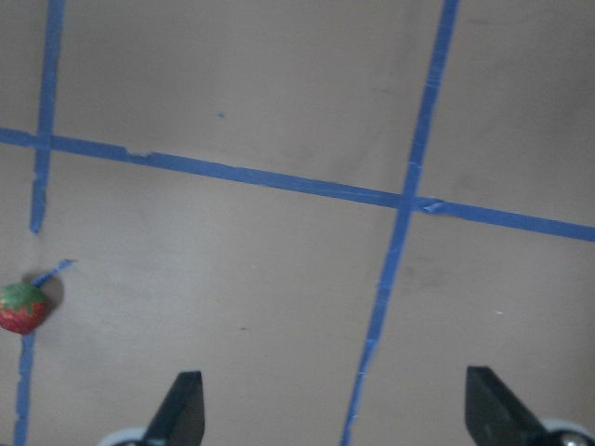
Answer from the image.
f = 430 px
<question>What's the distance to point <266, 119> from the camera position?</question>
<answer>284 millimetres, roughly.</answer>
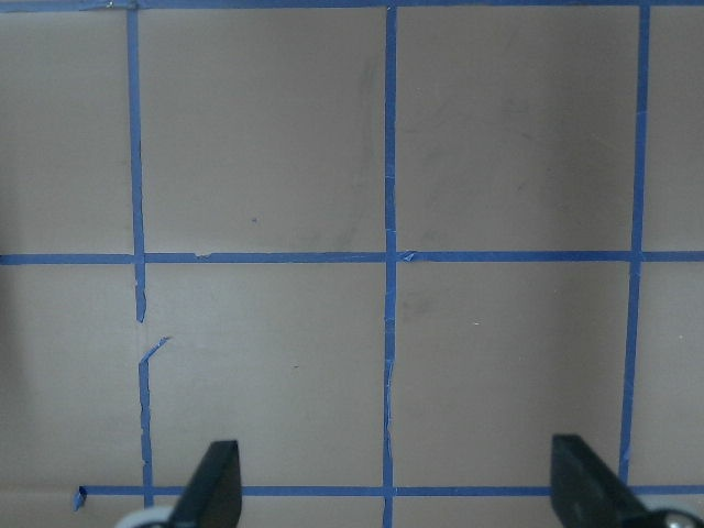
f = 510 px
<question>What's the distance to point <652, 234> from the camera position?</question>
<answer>492 millimetres, roughly.</answer>
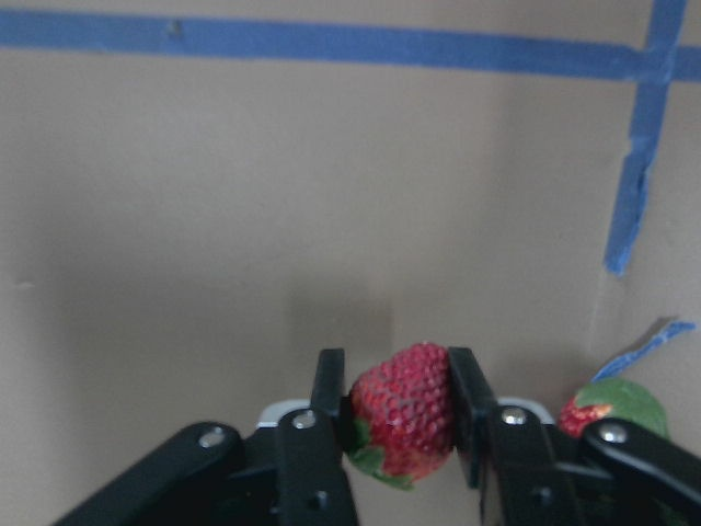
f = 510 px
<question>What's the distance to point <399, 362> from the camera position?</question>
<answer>147 millimetres, roughly.</answer>
